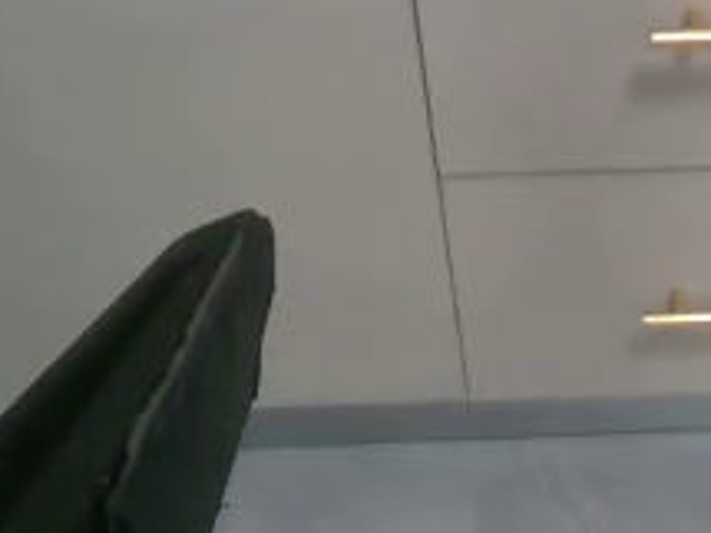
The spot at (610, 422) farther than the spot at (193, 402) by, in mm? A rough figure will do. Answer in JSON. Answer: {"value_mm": 748}
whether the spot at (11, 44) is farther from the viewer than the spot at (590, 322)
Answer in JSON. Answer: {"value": false}
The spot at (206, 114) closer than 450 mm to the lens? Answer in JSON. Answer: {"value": false}
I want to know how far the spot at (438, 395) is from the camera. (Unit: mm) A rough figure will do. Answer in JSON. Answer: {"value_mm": 882}
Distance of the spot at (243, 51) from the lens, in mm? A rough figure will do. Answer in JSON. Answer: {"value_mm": 669}
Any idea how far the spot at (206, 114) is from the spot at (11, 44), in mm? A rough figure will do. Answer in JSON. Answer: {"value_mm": 112}
